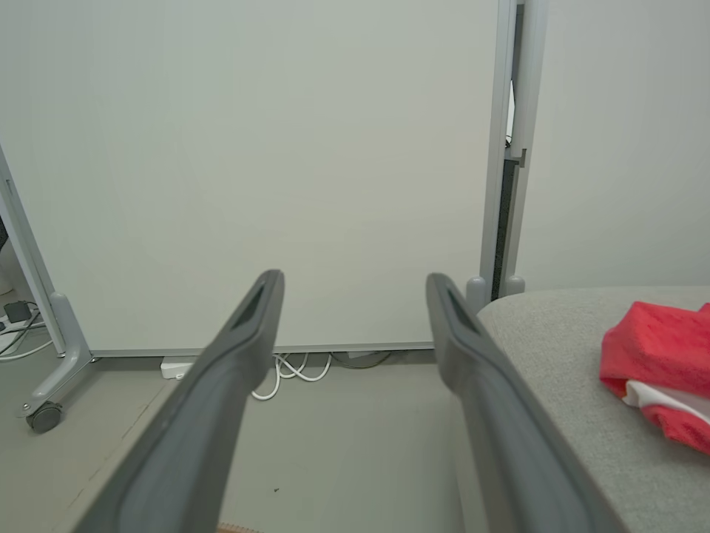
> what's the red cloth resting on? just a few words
on the grey fabric surface
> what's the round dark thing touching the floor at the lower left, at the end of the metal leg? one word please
wheel
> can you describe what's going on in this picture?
two grey gripper fingers reach forward into a room with large white panels on metal frames standing on a grey floor. a grey fabric-covered surface, which looks like a seat, is on the right with a crumpled red and white cloth on it. some white cables lie on the floor by the bottom edge of the panel.
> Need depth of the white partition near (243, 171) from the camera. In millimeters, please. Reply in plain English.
Maybe 706 millimeters.
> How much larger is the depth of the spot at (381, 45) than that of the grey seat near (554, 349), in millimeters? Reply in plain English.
Just about 233 millimeters.
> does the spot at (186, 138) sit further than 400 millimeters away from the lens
yes
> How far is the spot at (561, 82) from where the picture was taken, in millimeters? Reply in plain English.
It's roughly 611 millimeters from the lens.
